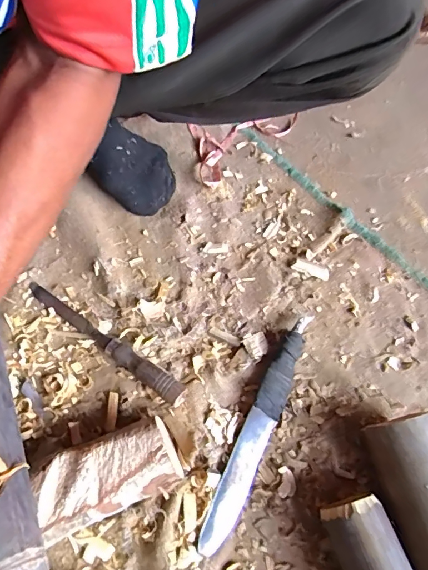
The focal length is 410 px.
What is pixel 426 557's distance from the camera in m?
0.386

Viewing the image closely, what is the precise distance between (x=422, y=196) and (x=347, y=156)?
0.414ft

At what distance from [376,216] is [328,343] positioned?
218 mm

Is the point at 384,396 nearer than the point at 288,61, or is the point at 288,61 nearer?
the point at 288,61

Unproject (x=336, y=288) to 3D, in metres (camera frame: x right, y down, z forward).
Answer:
(0.163, 0.005, 0.550)

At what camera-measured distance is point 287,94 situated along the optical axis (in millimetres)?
393

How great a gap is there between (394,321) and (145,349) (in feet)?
1.052

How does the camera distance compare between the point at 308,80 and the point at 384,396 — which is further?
the point at 384,396

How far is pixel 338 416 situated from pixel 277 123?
17.46 inches

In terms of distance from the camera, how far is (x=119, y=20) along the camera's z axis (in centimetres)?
24.6

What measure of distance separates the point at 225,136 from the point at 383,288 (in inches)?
12.75

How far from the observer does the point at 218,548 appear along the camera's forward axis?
1.427ft

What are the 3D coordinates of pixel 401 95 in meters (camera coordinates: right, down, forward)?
(0.307, -0.310, 0.675)

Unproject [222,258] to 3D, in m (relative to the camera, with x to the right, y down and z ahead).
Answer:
(0.012, -0.037, 0.562)

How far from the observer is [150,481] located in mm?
400

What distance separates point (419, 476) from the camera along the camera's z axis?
0.398 meters

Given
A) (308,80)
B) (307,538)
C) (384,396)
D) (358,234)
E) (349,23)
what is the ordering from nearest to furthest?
(349,23) → (308,80) → (307,538) → (384,396) → (358,234)

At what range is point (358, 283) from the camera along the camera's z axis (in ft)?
1.820

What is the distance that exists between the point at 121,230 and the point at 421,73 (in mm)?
566

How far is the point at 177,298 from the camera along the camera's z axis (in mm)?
536

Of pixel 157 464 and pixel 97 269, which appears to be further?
pixel 97 269

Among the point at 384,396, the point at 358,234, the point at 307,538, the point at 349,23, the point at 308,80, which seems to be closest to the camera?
the point at 349,23

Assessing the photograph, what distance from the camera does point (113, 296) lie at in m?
0.527
